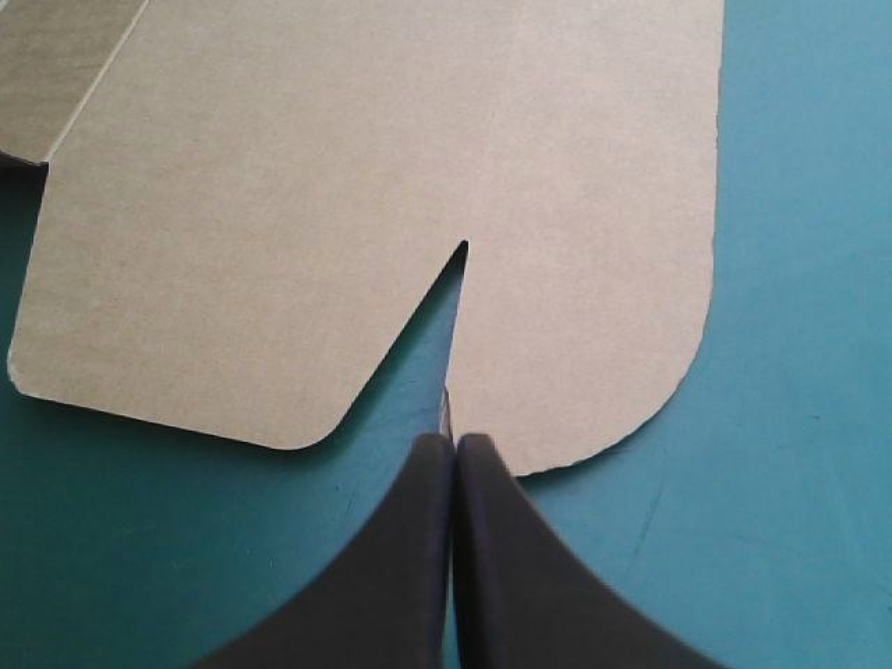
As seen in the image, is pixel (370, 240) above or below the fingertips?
Above.

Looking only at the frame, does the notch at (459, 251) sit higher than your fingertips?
Yes.

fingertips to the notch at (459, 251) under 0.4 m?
Yes.

